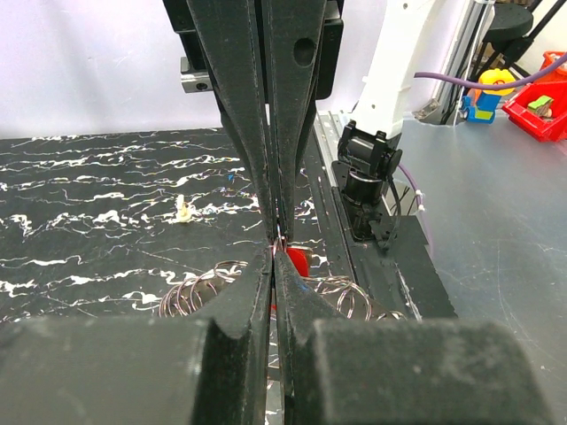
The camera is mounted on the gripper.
**Question:** Compute the depth of the spot at pixel <181, 112> in camera coordinates.
A. 76cm B. 47cm
**Answer:** A. 76cm

**Question:** How far is the spot at pixel <331, 314> from me, looking through this camera?
A. 8cm B. 12cm
**Answer:** A. 8cm

**Question:** The spot at pixel <56, 311> is it farther from camera than the spot at pixel <90, 29>?
A. Yes B. No
**Answer:** B. No

**Question:** Range to the spot at pixel <542, 208>?
A. 27cm B. 18cm C. 60cm D. 40cm
**Answer:** C. 60cm

**Question:** How much distance separates the camera from the spot at pixel <182, 90>?
A. 73cm B. 150cm
**Answer:** A. 73cm

**Question:** need distance the spot at pixel <542, 208> to the spot at pixel <181, 112>
A. 39cm B. 73cm
**Answer:** B. 73cm

